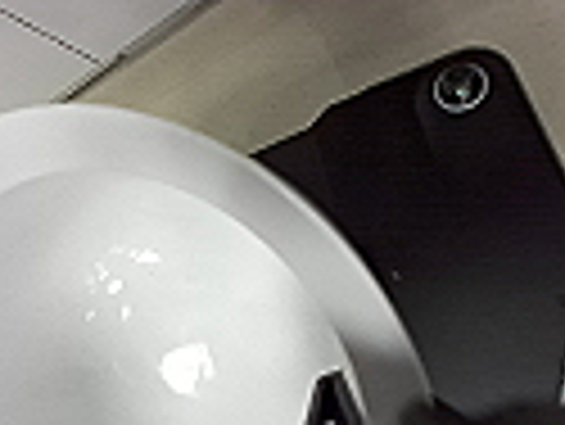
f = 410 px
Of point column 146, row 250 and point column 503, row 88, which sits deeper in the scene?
point column 503, row 88
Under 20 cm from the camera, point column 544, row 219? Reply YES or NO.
NO.
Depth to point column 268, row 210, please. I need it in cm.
13.2
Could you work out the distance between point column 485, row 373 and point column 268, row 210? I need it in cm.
32.3
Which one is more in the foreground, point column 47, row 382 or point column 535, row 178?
point column 47, row 382
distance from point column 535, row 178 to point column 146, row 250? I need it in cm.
36.0
